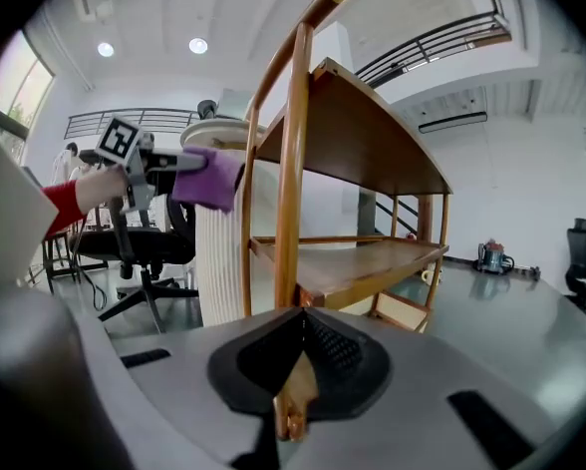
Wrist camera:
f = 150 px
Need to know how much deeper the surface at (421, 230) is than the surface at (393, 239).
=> 677 millimetres
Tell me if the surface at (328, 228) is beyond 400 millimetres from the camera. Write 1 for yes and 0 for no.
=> 1
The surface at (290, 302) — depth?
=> 127 millimetres
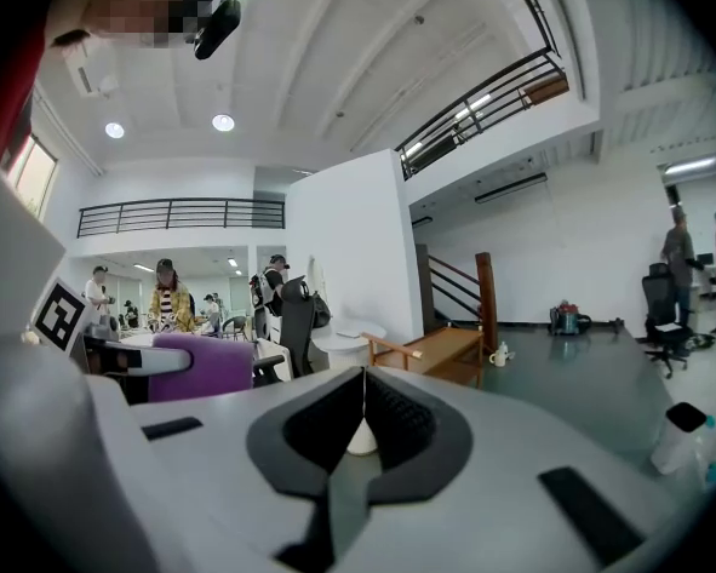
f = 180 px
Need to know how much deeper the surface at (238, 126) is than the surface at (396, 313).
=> 2067 millimetres
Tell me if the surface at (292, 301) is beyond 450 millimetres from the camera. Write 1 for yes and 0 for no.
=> 1
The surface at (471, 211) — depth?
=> 2798 millimetres
